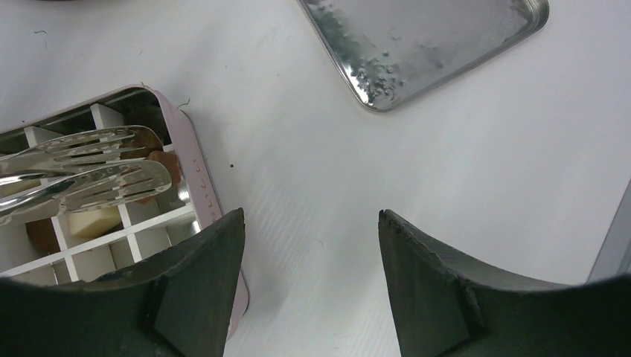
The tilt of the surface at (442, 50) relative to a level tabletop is 0°.
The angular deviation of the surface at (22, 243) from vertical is 3°.
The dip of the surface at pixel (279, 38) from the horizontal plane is 0°.
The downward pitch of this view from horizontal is 85°.
